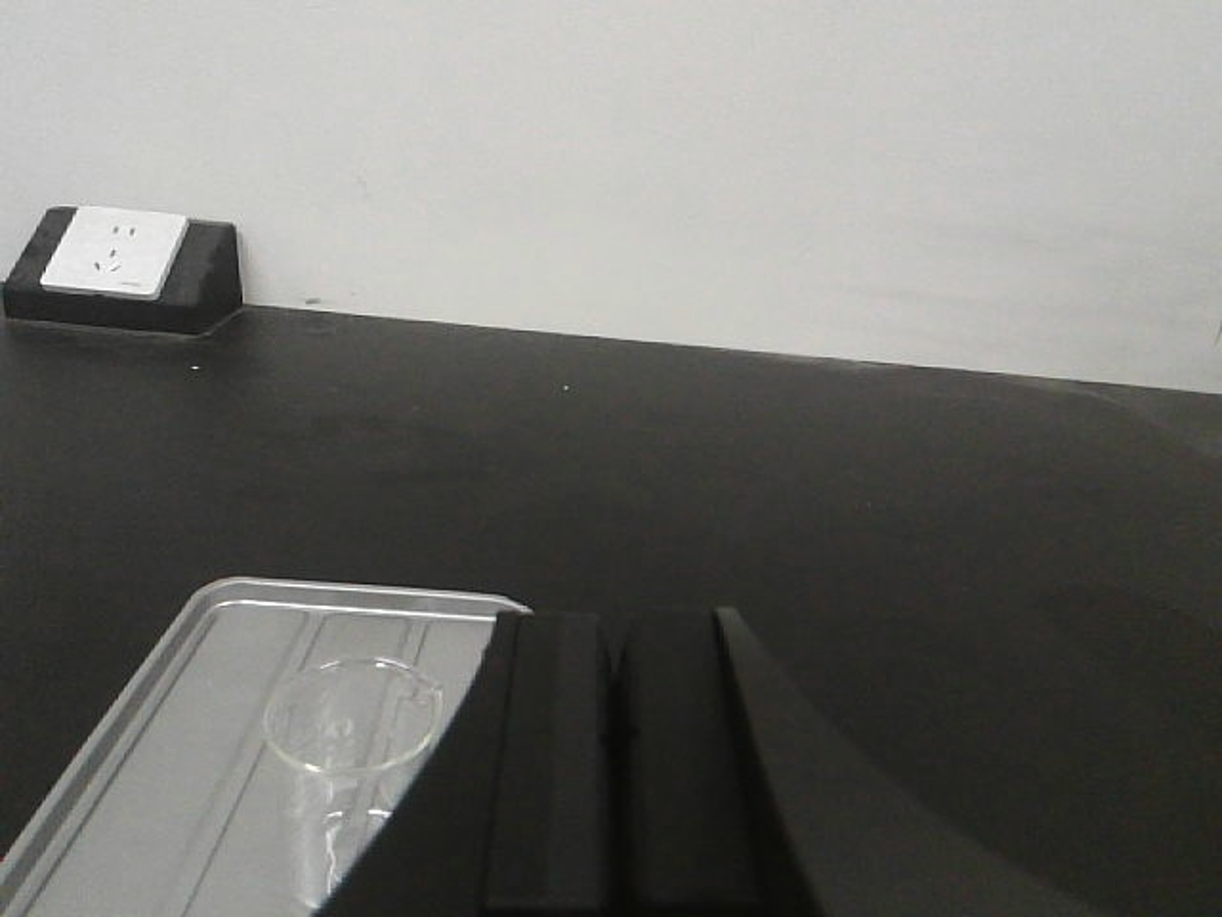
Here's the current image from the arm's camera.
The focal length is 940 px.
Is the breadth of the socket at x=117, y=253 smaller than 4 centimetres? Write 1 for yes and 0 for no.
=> 0
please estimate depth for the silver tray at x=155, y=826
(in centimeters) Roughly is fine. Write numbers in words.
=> Thirty centimetres.
